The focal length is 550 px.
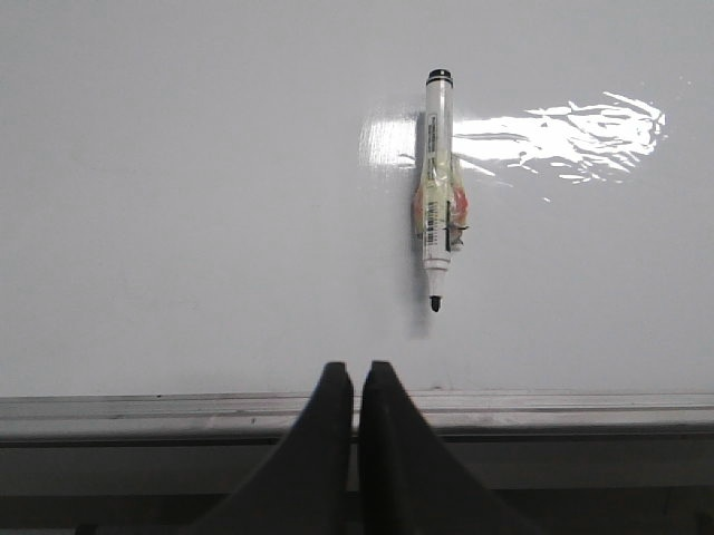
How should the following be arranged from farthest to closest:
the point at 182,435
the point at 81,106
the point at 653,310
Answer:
the point at 81,106, the point at 653,310, the point at 182,435

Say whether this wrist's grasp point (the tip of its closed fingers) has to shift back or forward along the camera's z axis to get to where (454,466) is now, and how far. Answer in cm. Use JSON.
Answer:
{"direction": "back", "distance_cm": 3.9}

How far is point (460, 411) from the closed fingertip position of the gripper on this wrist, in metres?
0.177

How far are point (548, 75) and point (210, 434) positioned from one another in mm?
284

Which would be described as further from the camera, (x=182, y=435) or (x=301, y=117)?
(x=301, y=117)

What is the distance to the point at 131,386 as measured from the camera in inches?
11.07

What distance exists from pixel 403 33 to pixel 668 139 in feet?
0.568

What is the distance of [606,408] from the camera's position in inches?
11.02

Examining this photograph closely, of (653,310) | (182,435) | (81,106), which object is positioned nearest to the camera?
(182,435)

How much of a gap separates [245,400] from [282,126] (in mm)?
158

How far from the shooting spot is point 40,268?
0.977 feet

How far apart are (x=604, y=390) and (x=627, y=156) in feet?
0.453

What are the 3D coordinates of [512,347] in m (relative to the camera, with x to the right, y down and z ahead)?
(0.082, 0.054, 0.293)

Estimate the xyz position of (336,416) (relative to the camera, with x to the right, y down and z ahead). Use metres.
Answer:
(-0.003, 0.028, 0.089)

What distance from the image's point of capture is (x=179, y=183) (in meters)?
0.315

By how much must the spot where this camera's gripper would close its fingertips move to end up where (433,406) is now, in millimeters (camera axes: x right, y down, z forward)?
(39, 48, 162)

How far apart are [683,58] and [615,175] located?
96 mm

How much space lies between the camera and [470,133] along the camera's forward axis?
330 millimetres

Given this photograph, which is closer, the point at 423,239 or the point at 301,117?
the point at 423,239

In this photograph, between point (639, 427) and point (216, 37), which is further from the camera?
point (216, 37)

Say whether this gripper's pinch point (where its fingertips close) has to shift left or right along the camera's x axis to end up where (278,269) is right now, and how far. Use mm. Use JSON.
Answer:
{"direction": "left", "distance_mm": 43}

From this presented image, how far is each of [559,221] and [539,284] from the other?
4.0cm

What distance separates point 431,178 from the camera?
0.295m

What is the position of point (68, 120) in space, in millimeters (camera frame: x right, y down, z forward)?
(-169, -73, 324)

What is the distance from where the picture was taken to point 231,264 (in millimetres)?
302

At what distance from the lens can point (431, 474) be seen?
0.074 m

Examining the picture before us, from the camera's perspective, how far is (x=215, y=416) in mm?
274
